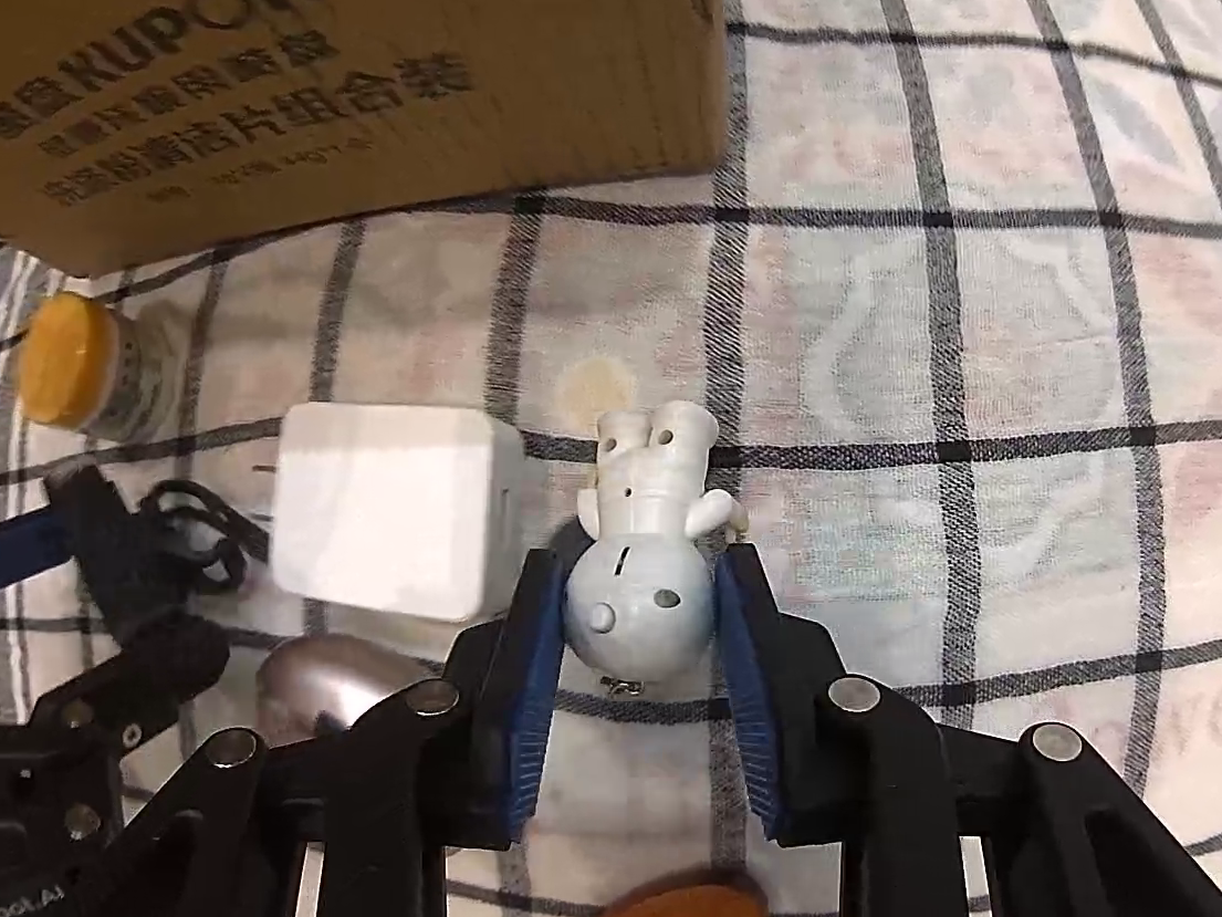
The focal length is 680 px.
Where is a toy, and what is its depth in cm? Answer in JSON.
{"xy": [641, 586], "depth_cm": 10.9}
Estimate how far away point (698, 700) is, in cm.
13.8
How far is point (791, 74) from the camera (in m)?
0.166
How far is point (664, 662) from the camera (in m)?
0.107
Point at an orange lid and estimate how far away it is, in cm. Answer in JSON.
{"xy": [71, 336], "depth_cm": 14.0}
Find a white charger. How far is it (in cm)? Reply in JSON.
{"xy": [396, 501], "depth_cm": 13.3}
